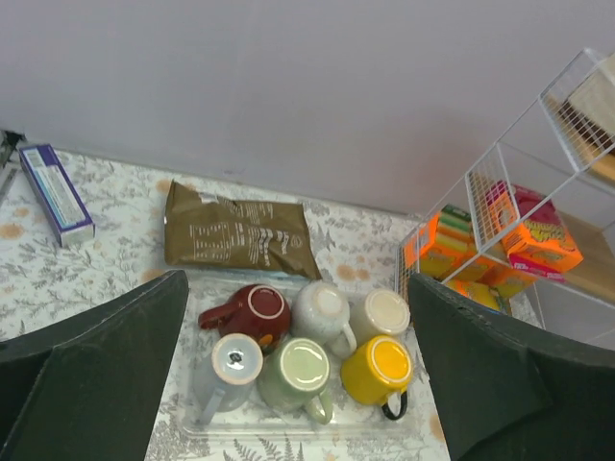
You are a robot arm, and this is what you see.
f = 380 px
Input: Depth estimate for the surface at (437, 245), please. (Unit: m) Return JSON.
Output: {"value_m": 0.71}
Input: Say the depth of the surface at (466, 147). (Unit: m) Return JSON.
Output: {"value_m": 0.81}
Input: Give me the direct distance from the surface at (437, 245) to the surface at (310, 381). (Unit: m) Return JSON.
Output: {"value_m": 0.37}
